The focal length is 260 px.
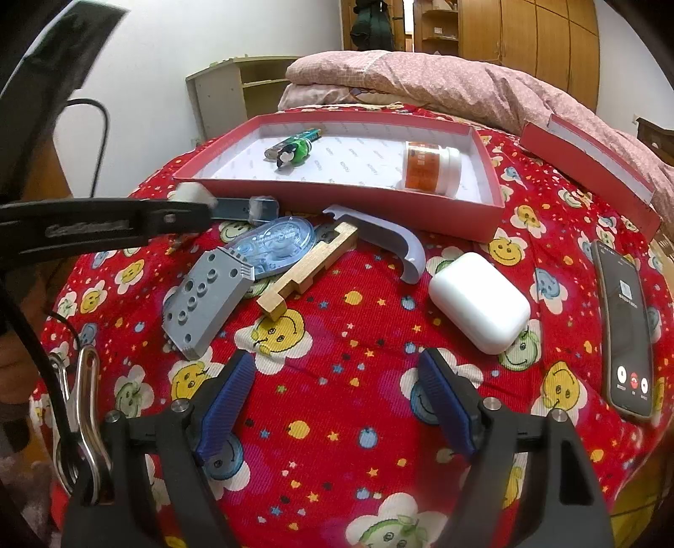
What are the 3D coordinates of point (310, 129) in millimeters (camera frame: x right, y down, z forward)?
(-35, -193, 283)

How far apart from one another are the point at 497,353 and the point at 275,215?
0.167 m

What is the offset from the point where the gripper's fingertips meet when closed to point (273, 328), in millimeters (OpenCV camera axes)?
(-36, -12, 6)

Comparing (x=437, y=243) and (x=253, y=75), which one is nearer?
(x=437, y=243)

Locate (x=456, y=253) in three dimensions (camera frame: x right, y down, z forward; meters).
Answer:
(0.078, -0.020, 0.158)

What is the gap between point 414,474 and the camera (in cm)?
8.6

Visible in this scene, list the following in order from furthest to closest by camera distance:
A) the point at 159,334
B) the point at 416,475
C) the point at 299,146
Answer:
the point at 299,146
the point at 159,334
the point at 416,475

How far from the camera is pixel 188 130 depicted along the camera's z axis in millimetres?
1151

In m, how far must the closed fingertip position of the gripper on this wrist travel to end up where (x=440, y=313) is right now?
0.058

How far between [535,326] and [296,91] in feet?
3.102

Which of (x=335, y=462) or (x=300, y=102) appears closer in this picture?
(x=335, y=462)

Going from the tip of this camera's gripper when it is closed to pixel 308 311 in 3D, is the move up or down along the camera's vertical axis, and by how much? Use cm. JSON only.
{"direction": "up", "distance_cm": 2.2}

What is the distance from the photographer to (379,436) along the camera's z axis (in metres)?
0.098

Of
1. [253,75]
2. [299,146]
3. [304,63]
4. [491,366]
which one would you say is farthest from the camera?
[253,75]

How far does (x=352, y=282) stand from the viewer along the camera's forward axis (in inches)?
5.86

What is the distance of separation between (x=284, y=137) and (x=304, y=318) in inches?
10.69

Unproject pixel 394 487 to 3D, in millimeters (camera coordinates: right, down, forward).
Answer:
(24, 86, 82)

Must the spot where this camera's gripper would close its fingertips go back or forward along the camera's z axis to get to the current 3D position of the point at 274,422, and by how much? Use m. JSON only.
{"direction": "back", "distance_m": 0.025}

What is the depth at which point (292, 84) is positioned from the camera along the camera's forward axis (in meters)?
0.734

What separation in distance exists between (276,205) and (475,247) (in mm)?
144

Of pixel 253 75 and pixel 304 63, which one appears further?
pixel 253 75

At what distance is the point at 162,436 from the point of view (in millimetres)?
54

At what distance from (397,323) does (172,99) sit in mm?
1629

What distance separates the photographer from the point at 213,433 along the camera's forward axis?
6.6 cm

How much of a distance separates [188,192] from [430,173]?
0.164 meters

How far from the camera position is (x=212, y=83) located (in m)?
0.987

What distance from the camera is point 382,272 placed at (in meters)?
0.152
